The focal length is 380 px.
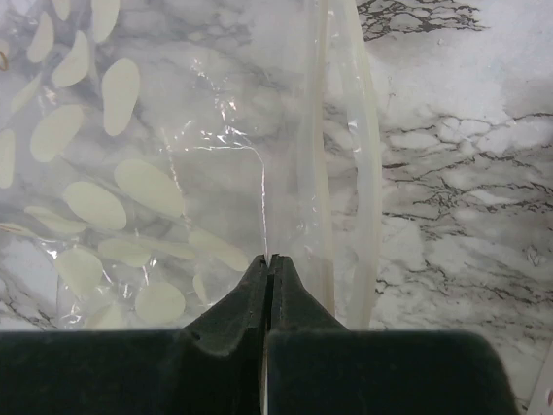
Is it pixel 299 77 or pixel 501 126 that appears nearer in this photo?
pixel 501 126

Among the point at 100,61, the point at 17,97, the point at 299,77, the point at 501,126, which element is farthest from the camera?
the point at 17,97

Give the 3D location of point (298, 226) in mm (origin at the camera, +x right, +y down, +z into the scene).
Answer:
(14, 12, 231)

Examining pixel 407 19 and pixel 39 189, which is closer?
pixel 407 19

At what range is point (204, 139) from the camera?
0.245 m

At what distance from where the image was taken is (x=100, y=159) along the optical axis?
11.07 inches

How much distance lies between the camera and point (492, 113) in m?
0.184

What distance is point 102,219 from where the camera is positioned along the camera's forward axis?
0.291m

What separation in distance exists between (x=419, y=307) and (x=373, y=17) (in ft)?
0.527

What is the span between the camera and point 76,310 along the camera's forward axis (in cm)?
31.9

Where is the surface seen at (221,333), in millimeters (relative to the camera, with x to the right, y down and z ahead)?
(-11, 25, 75)

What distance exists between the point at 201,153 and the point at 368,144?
10.6 cm

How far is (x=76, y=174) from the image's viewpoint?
293 millimetres

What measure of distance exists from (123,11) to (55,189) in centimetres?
14.5

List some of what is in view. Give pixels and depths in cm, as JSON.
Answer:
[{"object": "zipper strip", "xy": [366, 140], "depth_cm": 20.9}]

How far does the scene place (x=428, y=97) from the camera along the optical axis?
0.194m

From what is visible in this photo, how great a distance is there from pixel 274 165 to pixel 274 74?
0.053 metres

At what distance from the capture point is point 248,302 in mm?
95
